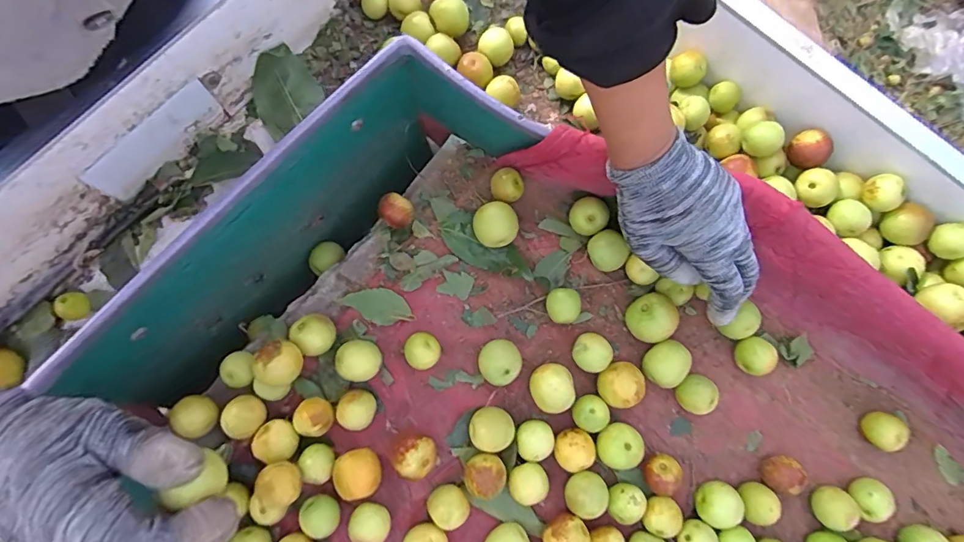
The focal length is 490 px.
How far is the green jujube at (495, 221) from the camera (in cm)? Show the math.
Endpoints: (495, 200), (495, 248)
Actual span ~ 4.2 cm
Apparent span = 248 - 200 = 48 px
Distance from the camera = focal length * actual span / apparent span = 490 * 4.2 / 48 = 42.9 cm
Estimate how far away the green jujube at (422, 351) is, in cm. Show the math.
Endpoints: (422, 331), (422, 371)
Actual span ~ 3.3 cm
Apparent span = 371 - 331 = 40 px
Distance from the camera = focal length * actual span / apparent span = 490 * 3.3 / 40 = 40.4 cm
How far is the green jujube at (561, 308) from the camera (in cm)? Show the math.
Endpoints: (544, 305), (581, 305)
Actual span ~ 3.2 cm
Apparent span = 581 - 544 = 37 px
Distance from the camera = focal length * actual span / apparent span = 490 * 3.2 / 37 = 42.4 cm
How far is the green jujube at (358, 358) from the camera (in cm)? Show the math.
Endpoints: (334, 360), (382, 360)
Actual span ~ 4.0 cm
Apparent span = 382 - 334 = 48 px
Distance from the camera = focal length * actual span / apparent span = 490 * 4.0 / 48 = 40.8 cm
